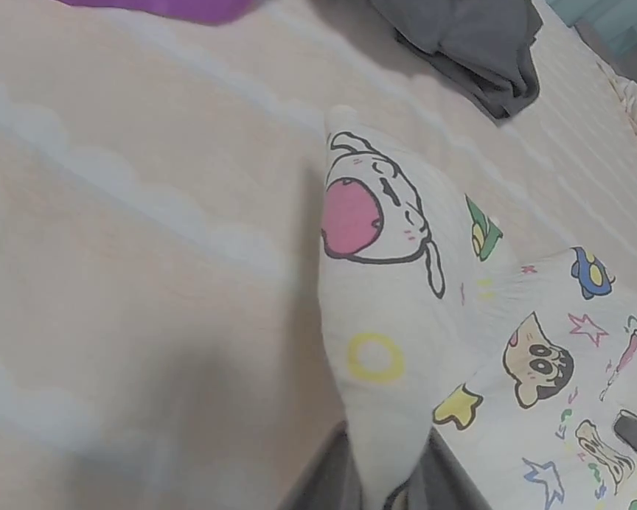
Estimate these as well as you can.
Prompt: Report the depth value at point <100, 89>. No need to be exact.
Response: I'd estimate 14 cm.

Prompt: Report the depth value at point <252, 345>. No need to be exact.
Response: I'd estimate 13 cm.

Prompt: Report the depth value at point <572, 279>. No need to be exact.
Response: I'd estimate 17 cm.

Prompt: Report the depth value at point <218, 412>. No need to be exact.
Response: I'd estimate 12 cm.

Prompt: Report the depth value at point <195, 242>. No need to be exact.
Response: I'd estimate 14 cm.

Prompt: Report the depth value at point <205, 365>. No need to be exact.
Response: I'd estimate 12 cm.

